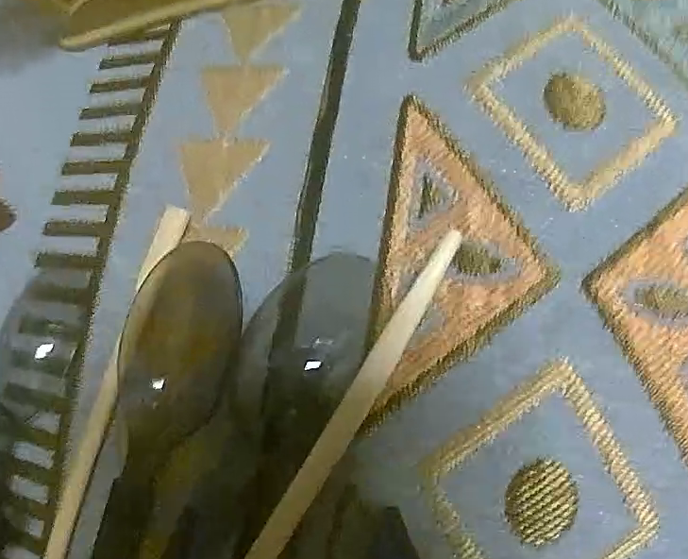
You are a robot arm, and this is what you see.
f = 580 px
From the viewpoint of this photo, the point at (615, 348) is 4.8 inches away.
The camera's distance to the point at (193, 96) comes out to 6.8 inches.
Seen from the camera, the point at (416, 504) lies at a depth of 4.8 inches.
The point at (514, 370) has a depth from the camera of 5.0 inches.
